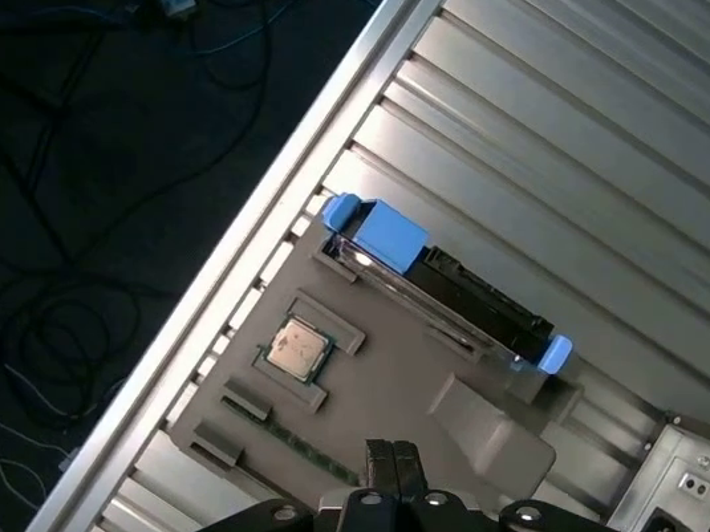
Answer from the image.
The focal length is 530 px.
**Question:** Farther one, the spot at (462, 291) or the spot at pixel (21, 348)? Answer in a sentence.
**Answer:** The spot at pixel (21, 348) lies farther out.

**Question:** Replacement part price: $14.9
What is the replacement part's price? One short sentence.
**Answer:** The replacement part costs $14.9.

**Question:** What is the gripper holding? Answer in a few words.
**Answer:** Nothing that can be seen.

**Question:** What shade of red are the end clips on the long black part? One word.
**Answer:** Blue

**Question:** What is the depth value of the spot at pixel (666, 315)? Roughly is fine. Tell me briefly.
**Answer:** Somewhere near 15 inches.

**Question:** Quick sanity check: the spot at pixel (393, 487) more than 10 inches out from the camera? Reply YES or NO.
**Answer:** NO

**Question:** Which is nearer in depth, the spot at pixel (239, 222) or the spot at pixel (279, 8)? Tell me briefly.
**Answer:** Closer: the spot at pixel (239, 222)

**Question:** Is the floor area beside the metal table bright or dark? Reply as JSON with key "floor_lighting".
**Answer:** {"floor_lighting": "dark"}

